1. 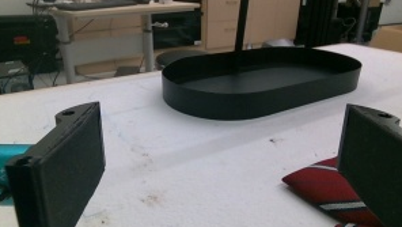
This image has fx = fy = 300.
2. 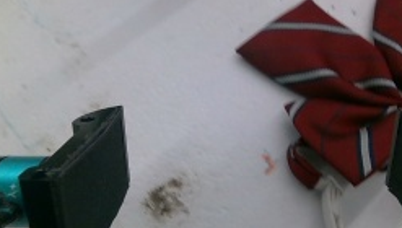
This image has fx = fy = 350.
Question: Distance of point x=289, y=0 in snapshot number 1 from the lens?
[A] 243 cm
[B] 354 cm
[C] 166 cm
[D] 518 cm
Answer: B

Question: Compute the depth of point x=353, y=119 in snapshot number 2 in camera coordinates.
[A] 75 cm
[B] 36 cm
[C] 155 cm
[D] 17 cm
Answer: D

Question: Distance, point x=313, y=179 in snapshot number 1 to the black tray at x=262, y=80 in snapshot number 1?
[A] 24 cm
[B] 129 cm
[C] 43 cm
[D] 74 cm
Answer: A

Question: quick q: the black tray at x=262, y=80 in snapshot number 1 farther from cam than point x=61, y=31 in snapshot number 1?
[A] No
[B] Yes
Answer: A

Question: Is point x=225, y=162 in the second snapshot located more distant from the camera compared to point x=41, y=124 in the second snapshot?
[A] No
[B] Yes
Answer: A

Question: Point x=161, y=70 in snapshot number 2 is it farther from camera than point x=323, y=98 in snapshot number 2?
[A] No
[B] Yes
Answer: B

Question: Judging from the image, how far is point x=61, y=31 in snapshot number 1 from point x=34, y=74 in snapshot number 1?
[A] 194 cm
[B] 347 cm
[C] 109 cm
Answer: C

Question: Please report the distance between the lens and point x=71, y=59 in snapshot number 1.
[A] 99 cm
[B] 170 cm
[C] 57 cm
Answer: B

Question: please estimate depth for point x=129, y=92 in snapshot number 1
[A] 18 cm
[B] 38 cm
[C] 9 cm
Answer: B

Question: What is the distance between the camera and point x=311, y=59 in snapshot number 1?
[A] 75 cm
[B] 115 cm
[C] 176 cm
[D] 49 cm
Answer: D

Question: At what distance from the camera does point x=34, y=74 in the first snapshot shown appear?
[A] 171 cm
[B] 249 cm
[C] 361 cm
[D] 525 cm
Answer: B

